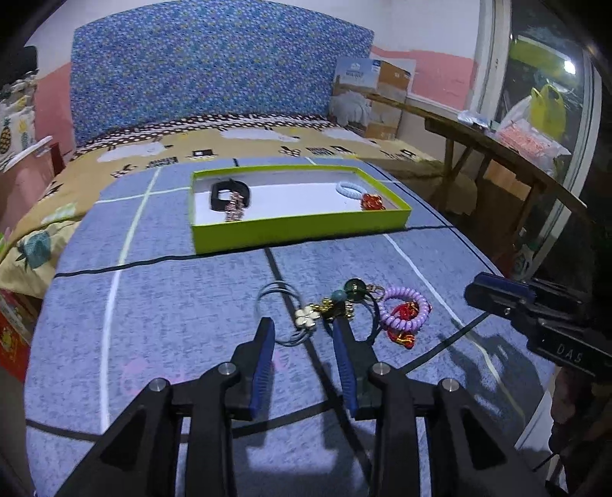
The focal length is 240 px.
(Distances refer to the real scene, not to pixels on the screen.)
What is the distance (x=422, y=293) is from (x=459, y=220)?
110.9cm

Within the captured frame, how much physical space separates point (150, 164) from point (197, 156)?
0.15 metres

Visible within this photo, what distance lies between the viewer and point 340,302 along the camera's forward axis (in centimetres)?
18.2

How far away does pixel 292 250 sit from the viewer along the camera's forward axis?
0.786 ft

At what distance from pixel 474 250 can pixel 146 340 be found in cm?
44.1

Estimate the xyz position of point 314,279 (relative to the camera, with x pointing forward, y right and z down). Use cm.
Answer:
(21.4, 1.1, 1.5)

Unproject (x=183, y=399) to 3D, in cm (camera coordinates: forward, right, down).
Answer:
(6.3, -4.1, 4.7)

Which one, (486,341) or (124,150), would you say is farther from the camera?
(124,150)

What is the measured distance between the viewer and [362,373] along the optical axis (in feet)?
0.25

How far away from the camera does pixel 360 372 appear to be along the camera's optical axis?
0.08m

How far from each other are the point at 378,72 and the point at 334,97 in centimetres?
40.8

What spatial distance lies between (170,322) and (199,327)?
2.5 centimetres

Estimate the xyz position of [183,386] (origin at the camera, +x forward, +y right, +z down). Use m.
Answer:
(0.069, -0.043, 0.045)

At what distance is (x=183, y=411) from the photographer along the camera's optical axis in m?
0.06

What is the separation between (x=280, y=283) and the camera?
0.671 feet

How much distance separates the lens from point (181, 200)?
0.956 ft

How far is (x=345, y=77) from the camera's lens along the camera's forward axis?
3.686 feet

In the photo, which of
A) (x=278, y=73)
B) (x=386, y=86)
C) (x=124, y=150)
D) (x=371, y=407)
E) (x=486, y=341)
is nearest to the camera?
(x=371, y=407)

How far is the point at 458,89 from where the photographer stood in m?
0.86

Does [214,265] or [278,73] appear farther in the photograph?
[278,73]

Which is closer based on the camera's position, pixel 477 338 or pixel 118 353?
pixel 118 353

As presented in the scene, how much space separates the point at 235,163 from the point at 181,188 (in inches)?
5.19

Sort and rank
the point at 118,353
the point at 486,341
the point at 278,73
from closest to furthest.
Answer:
the point at 118,353, the point at 486,341, the point at 278,73
